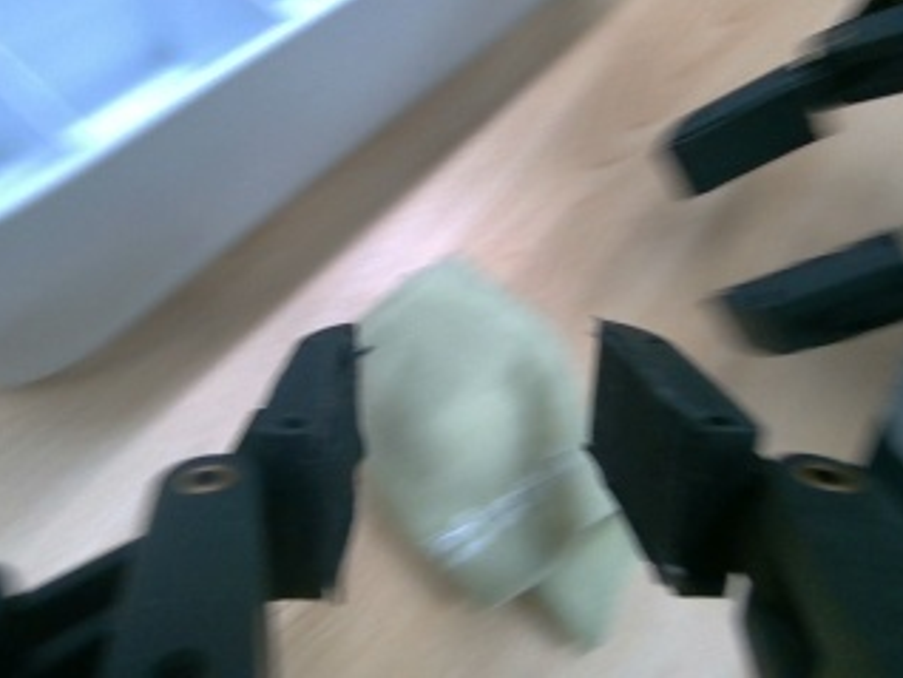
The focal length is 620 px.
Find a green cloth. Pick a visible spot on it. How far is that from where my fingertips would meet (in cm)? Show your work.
Where the fingertips would meet: at (467, 378), depth ≈ 11.4 cm
Green cloth: at (478, 469), depth ≈ 15.5 cm
Ahead = object depth − fingertip depth = 15.5 − 11.4 = 4.1 cm
Right of the fingertips ≈ 0.6 cm
Down from the fingertips ≈ 2.6 cm
Total distance = √(ahead² + right² + down²) = √(4.1² + 0.6² + 2.6²) = 4.9 cm
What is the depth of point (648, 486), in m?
0.08
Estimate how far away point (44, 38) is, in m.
0.17
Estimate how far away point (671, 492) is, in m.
0.08
